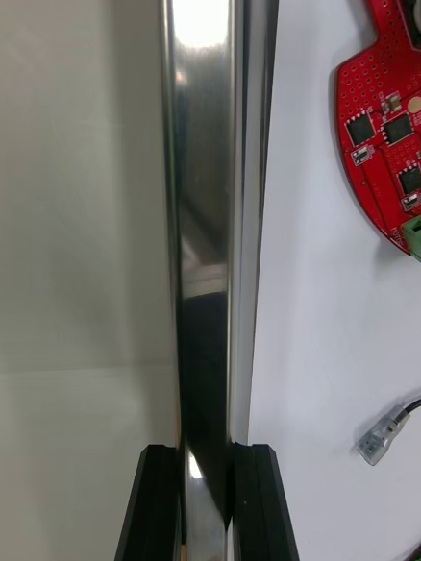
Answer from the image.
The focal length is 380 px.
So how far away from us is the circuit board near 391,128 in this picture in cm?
9.3 centimeters
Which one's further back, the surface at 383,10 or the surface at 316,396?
The surface at 316,396
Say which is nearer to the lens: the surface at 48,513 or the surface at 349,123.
The surface at 349,123
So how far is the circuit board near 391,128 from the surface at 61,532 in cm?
16.5 centimeters
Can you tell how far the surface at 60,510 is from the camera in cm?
12.9 centimeters
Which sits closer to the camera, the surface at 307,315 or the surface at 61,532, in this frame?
The surface at 307,315
